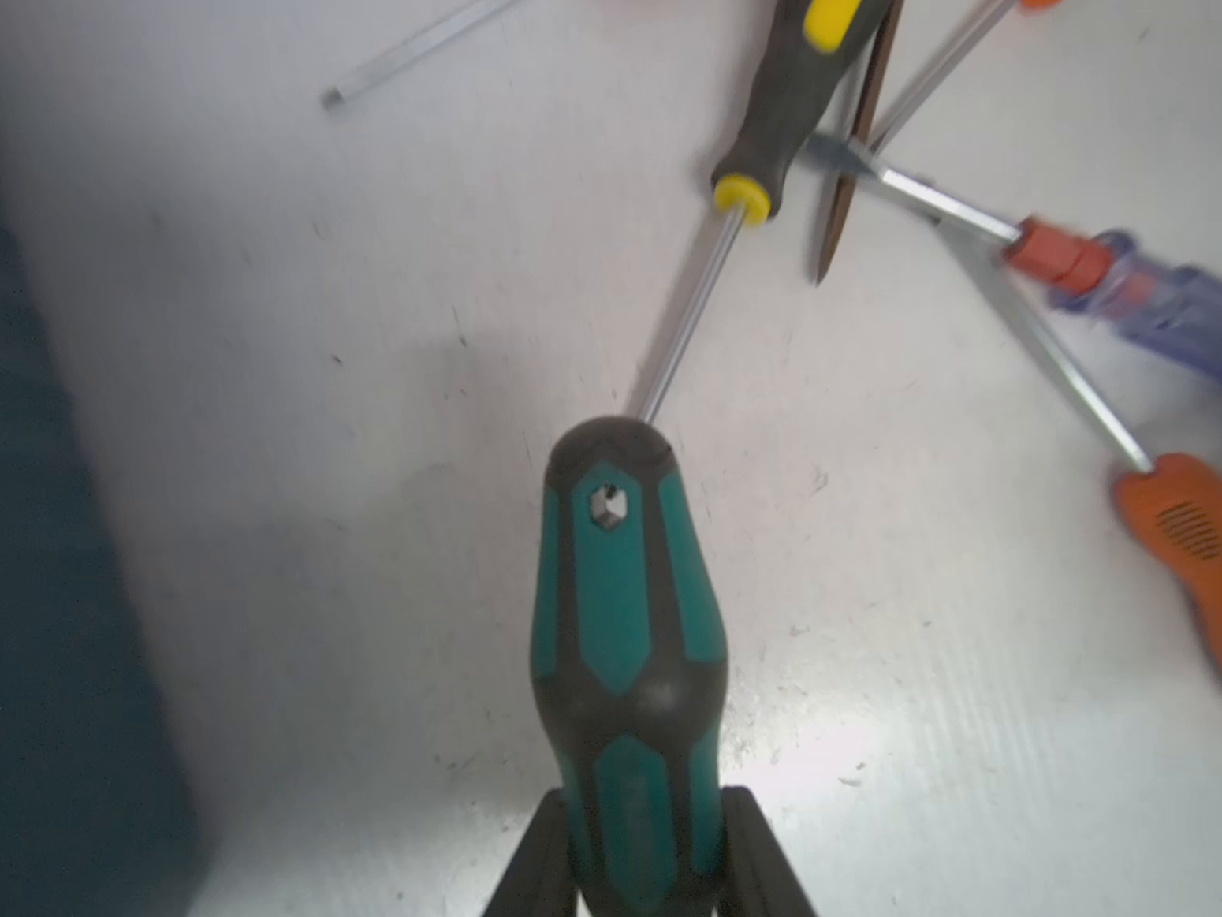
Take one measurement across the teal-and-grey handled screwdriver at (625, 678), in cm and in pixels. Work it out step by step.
True span ≈ 2.6 cm
Edge pixels: (532, 678), (726, 678)
Span in pixels = 726 - 532 = 194 px
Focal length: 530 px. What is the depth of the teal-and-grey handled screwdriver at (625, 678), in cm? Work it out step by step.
Distance = focal length * true span / span in pixels = 530 * 2.6 / 194 = 7.1 cm
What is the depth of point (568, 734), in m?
0.071
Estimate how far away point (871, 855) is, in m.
0.139
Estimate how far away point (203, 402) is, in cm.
11.9
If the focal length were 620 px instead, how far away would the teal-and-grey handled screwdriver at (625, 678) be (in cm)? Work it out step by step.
Distance = focal length * true span / span in pixels = 620 * 2.6 / 194 = 8.3 cm
